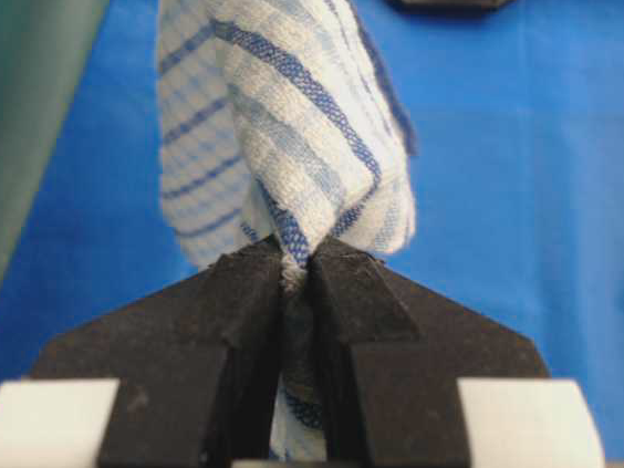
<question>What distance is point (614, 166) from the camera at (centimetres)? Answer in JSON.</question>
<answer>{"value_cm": 58.5}</answer>
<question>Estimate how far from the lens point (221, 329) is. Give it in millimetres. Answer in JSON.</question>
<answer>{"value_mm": 100}</answer>
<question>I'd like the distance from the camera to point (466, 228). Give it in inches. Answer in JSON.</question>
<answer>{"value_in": 22.8}</answer>
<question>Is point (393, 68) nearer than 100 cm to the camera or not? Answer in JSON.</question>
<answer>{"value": true}</answer>
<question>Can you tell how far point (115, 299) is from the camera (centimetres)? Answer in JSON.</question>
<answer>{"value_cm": 56.5}</answer>
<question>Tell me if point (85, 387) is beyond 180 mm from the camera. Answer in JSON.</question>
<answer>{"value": false}</answer>
